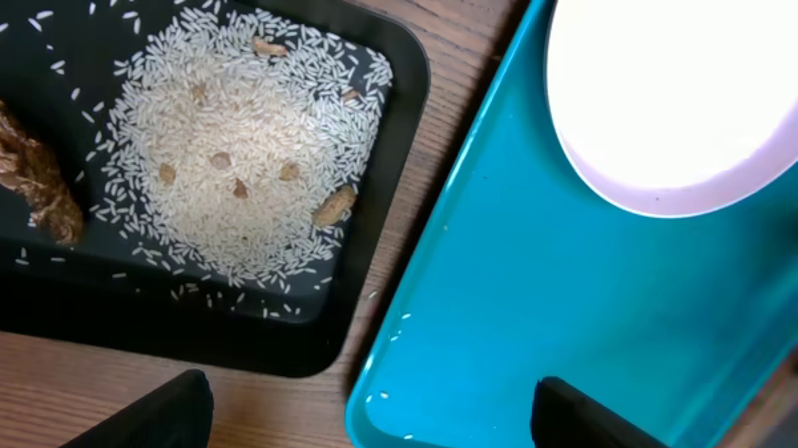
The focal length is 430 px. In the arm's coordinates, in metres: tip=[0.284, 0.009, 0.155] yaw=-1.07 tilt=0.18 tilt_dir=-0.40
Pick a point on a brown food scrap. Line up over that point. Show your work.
Brown food scrap: at (13, 168)
Going straight down, the gripper lands at: (332, 206)
Error right in the picture ~ -0.143 m
Error up in the picture ~ 0.028 m
Picture right, in the arm's axes = (cos(yaw), sin(yaw)) = (cos(-1.07), sin(-1.07)) = (0.480, -0.877)
Picture up, in the arm's axes = (-sin(yaw), cos(yaw)) = (0.877, 0.480)
Move = error right * picture right + error up * picture up = -0.143 * (0.480, -0.877) + 0.028 * (0.877, 0.480) = (-0.044, 0.139) m
New position = tip + move = (0.284, 0.009) + (-0.044, 0.139) = (0.240, 0.148) m
Length of the move = sqrt((-0.044)**2 + 0.139**2) = 0.146 m
Already lined up (within 0.02 m)? 0.146 >= 0.02, so no
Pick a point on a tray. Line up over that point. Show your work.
Tray: at (547, 347)
Going straight down, the gripper lands at: (332, 206)
Error right in the picture ~ 0.149 m
Error up in the picture ~ -0.108 m
Picture right, in the arm's axes = (cos(yaw), sin(yaw)) = (cos(-1.07), sin(-1.07)) = (0.480, -0.877)
Picture up, in the arm's axes = (-sin(yaw), cos(yaw)) = (0.877, 0.480)
Move = error right * picture right + error up * picture up = 0.149 * (0.480, -0.877) + (-0.108) * (0.877, 0.480) = (-0.023, -0.183) m
New position = tip + move = (0.284, 0.009) + (-0.023, -0.183) = (0.261, -0.174) m
Length of the move = sqrt((-0.023)**2 + (-0.183)**2) = 0.184 m
Already lined up (within 0.02 m)? 0.184 >= 0.02, so no
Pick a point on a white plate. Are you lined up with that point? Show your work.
White plate: at (678, 108)
Going straight down, the gripper lands at: (332, 206)
Error right in the picture ~ 0.203 m
Error up in the picture ~ 0.056 m
Picture right, in the arm's axes = (cos(yaw), sin(yaw)) = (cos(-1.07), sin(-1.07)) = (0.480, -0.877)
Picture up, in the arm's axes = (-sin(yaw), cos(yaw)) = (0.877, 0.480)
Move = error right * picture right + error up * picture up = 0.203 * (0.480, -0.877) + 0.056 * (0.877, 0.480) = (0.147, -0.151) m
New position = tip + move = (0.284, 0.009) + (0.147, -0.151) = (0.431, -0.142) m
Length of the move = sqrt(0.147**2 + (-0.151)**2) = 0.211 m
Lined up (within 0.02 m)? 0.211 >= 0.02, so no
